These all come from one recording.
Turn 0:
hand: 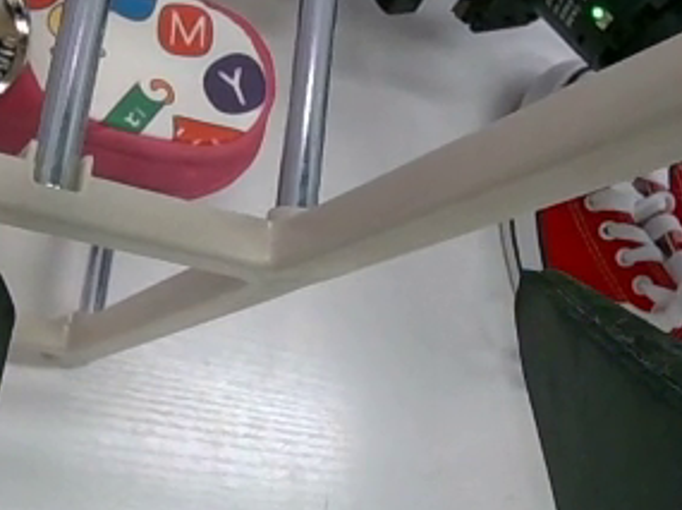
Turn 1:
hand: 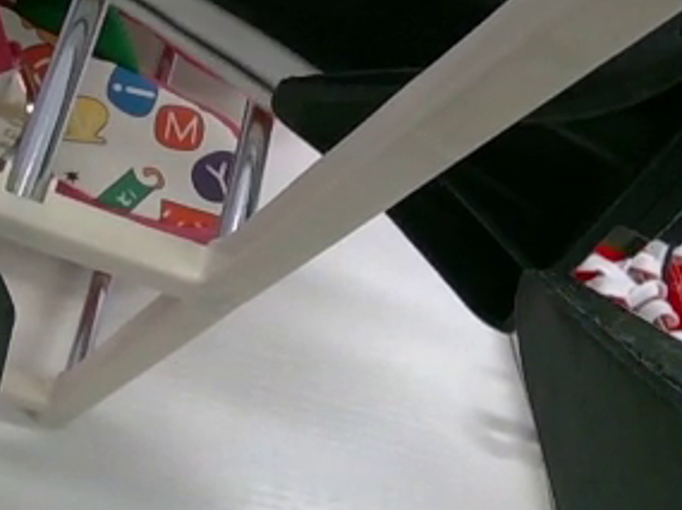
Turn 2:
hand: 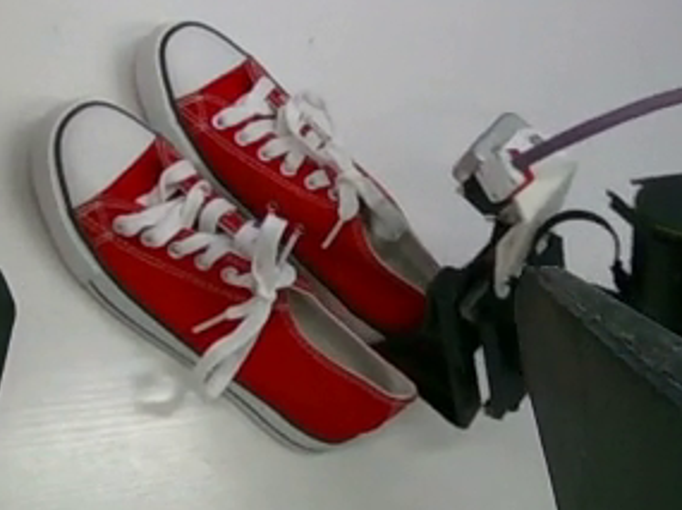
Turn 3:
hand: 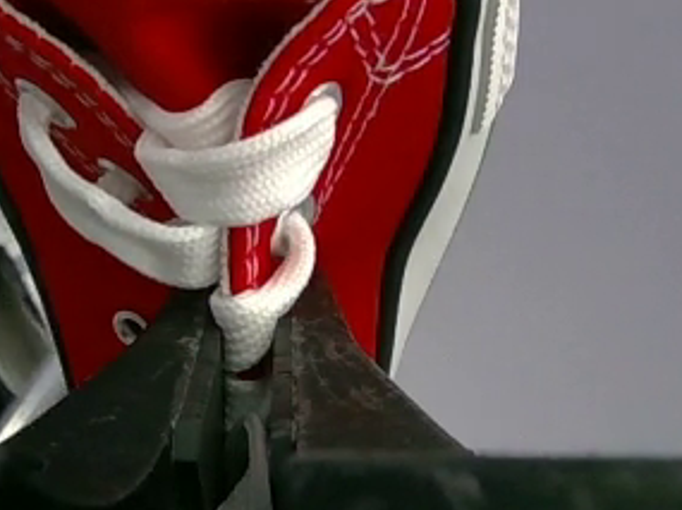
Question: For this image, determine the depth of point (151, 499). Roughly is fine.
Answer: 0.06 m.

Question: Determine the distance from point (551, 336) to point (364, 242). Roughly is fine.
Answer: 0.59 m.

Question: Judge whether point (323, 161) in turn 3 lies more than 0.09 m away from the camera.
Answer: Yes.

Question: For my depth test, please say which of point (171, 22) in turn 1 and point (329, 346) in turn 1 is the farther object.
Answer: Point (329, 346) in turn 1.

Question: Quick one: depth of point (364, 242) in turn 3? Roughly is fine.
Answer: 0.14 m.

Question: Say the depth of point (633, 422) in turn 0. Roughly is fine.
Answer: 0.10 m.

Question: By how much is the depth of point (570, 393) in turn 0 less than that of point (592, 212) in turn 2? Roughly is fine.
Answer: 0.62 m.

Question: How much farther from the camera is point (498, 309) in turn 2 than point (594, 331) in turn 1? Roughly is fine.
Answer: 0.36 m.

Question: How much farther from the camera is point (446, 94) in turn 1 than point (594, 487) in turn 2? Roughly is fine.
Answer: 0.03 m.

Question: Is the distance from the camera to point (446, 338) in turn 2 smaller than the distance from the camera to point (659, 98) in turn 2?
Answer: Yes.

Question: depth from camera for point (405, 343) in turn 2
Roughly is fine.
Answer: 0.55 m.

